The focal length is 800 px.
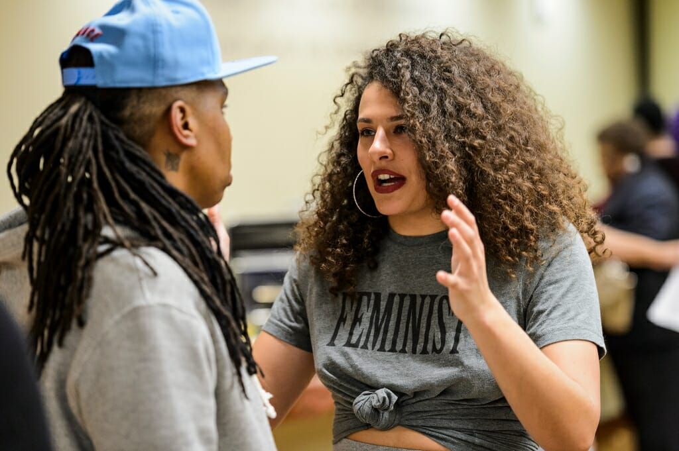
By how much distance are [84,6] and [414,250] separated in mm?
2288

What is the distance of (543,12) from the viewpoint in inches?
213

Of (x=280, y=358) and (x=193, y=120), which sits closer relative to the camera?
(x=193, y=120)

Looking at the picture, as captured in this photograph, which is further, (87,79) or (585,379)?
(585,379)

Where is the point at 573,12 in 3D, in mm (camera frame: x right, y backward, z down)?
(1668, -5711, -1519)

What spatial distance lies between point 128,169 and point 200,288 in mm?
183

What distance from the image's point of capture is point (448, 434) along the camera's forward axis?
4.83 ft

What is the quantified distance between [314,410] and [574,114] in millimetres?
3740

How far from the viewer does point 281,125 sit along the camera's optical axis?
404 cm

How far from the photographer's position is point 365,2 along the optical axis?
438cm

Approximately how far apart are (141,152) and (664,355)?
10.7 feet

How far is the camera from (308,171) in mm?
4168

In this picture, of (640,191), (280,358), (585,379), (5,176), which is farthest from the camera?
(640,191)

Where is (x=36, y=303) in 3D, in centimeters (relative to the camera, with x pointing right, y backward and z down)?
(-39, -102, 10)

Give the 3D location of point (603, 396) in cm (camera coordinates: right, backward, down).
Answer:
(167, -505, 108)

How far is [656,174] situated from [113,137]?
332 cm

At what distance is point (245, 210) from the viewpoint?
12.8ft

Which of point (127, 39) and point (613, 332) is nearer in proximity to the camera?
point (127, 39)

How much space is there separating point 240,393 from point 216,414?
1.6 inches

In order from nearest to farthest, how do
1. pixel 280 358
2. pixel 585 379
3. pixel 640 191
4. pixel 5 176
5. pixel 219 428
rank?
pixel 219 428
pixel 585 379
pixel 280 358
pixel 5 176
pixel 640 191

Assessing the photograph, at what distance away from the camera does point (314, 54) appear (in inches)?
163

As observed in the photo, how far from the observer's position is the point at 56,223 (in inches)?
39.6

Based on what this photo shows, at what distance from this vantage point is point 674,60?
246 inches
